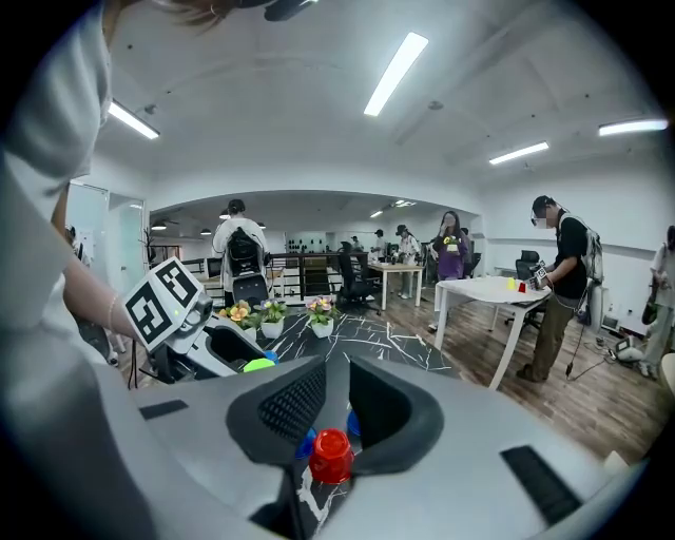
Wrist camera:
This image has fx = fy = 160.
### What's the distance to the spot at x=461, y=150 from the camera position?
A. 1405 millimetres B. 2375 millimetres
B.

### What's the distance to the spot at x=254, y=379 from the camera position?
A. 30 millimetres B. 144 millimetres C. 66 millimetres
C.

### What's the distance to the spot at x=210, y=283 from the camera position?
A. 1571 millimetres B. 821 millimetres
A.

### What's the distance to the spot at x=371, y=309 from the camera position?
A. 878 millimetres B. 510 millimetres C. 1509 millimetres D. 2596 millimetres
D.

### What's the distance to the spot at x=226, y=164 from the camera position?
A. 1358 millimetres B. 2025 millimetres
B.

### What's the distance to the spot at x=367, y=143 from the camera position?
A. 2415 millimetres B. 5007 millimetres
A.

